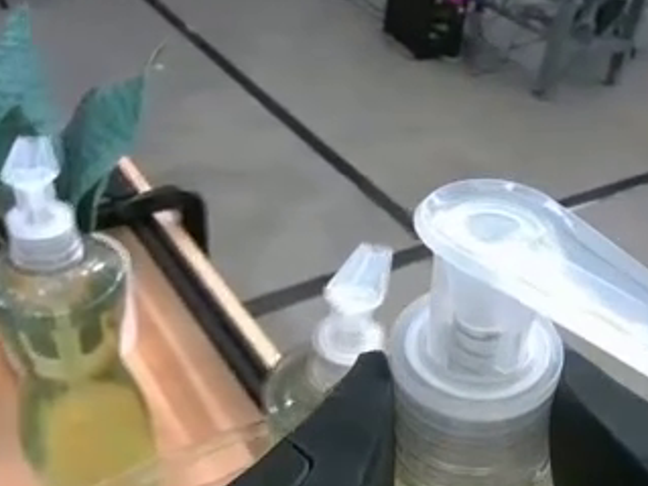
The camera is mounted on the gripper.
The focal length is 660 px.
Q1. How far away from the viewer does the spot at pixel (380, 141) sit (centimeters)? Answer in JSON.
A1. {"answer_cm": 273.3}

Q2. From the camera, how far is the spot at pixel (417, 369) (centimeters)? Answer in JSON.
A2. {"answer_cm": 9.4}

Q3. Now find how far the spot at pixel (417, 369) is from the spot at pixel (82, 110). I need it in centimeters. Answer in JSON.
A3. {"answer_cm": 41.9}

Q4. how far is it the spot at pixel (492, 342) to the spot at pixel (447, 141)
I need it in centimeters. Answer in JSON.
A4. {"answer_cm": 277.2}

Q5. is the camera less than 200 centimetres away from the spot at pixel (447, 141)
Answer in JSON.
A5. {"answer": false}

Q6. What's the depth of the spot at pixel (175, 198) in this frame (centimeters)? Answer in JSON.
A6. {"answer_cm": 67.5}

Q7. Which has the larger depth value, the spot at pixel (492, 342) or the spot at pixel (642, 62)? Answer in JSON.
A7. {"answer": "spot at pixel (642, 62)"}

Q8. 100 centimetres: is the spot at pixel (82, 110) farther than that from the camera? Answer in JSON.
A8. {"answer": false}

